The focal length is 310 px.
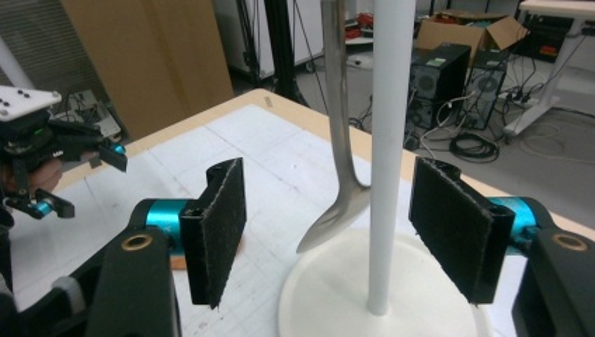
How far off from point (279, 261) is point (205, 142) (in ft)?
1.13

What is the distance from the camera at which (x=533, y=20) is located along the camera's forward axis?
7.660 ft

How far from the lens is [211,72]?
6.787 feet

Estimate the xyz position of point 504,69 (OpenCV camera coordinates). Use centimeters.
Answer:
(101.5, -48.2, 148.6)

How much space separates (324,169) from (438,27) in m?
2.45

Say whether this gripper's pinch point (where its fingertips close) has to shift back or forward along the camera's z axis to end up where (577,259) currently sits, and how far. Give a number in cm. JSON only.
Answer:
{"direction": "back", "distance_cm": 5.6}

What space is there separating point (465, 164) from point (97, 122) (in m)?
2.27

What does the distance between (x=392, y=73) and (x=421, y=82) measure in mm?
1639

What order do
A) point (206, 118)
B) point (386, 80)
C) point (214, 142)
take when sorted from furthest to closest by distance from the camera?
point (206, 118) → point (214, 142) → point (386, 80)

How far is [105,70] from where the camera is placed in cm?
169.1

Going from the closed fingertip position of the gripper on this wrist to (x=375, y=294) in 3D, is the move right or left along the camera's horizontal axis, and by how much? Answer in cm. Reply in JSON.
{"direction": "right", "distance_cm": 6.5}

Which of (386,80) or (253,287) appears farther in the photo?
(253,287)

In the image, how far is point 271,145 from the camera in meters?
0.59

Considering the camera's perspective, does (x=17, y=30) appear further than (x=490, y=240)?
Yes

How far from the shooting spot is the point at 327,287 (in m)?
0.34

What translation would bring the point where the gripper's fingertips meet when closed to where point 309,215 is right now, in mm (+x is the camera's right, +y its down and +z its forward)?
(8, 62, 325)

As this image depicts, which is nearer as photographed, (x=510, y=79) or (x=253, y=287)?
(x=253, y=287)

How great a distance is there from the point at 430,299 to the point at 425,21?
2.74m

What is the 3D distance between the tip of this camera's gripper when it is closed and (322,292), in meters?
0.26

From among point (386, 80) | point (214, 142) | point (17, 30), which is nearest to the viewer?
point (386, 80)

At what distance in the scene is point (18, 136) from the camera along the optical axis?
323 mm

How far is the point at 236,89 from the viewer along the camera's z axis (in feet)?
8.13

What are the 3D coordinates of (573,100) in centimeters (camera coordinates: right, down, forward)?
(166.5, -40.7, 183.1)

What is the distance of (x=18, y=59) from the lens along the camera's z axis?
203.4 centimetres

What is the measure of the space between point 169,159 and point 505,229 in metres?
0.61

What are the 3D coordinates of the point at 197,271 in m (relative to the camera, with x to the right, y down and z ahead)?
(-0.023, 0.024, 0.069)

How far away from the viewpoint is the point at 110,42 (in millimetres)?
1639
